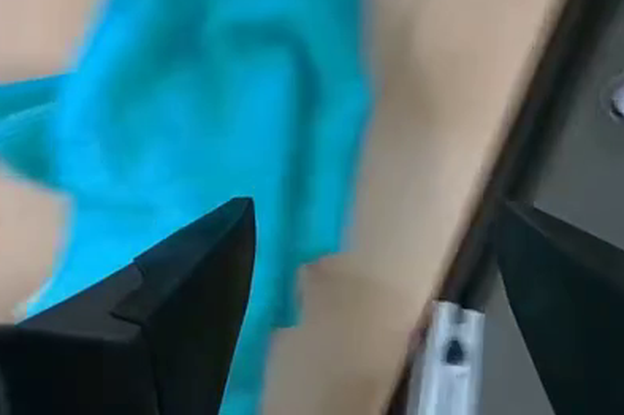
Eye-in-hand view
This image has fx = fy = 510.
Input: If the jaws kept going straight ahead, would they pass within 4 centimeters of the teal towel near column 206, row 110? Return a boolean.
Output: False
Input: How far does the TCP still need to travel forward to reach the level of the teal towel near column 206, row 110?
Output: 0.096 meters along the approach axis.
